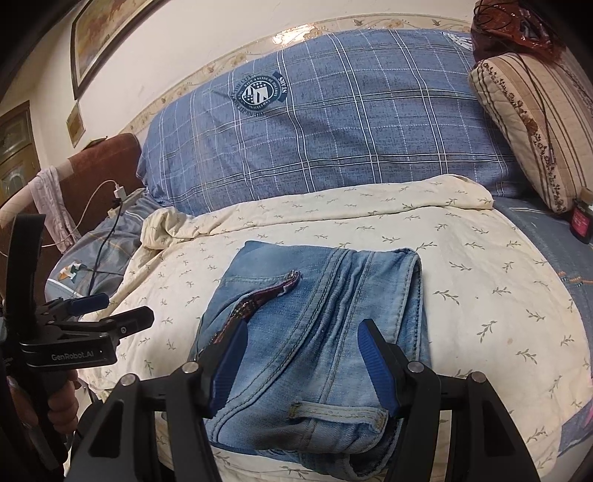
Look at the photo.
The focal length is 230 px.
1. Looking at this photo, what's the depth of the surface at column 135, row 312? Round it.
14 cm
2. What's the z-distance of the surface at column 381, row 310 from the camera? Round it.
16 cm
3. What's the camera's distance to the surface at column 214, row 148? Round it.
54 cm
